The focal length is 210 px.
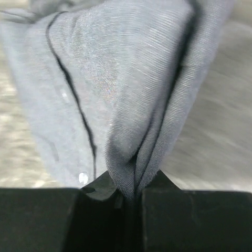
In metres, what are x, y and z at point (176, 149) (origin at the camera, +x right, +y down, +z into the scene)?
(0.061, 0.029, 0.247)

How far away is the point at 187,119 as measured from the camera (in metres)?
0.223

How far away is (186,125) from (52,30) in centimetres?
17.3

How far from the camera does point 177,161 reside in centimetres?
25.5

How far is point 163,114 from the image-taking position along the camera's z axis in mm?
104

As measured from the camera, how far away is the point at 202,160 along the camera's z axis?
9.49 inches

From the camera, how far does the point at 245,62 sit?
0.578 feet

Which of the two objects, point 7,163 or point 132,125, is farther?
point 7,163

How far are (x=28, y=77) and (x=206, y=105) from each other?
21.4 centimetres

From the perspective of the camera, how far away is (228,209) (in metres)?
0.030

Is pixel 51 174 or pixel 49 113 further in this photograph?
pixel 51 174

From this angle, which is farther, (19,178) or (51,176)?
(19,178)

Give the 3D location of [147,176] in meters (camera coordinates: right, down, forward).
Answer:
(0.009, 0.022, 0.088)

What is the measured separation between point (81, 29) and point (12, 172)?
30.6 cm

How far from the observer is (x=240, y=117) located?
7.92 inches

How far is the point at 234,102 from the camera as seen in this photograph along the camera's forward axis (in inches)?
7.71

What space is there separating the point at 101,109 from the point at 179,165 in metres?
0.120

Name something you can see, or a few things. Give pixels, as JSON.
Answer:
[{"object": "grey shirt", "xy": [120, 94]}]
